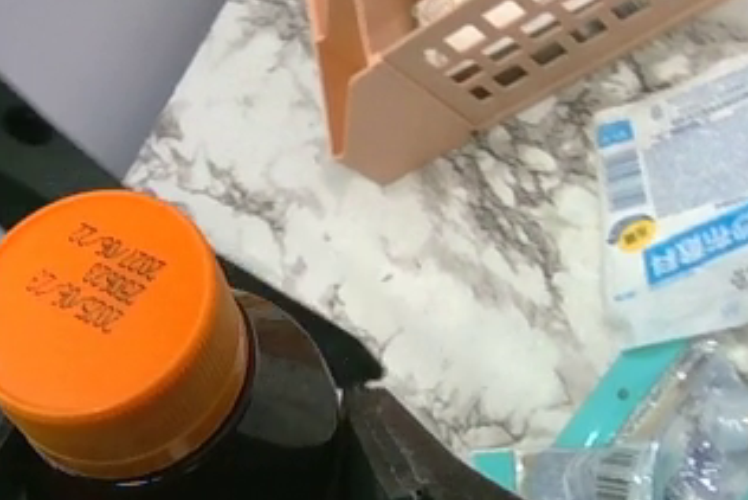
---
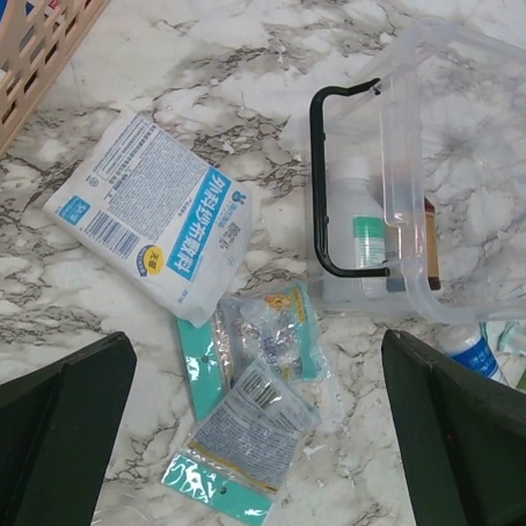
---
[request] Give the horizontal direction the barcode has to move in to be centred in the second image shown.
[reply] Right.
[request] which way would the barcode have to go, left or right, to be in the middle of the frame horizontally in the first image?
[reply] Left.
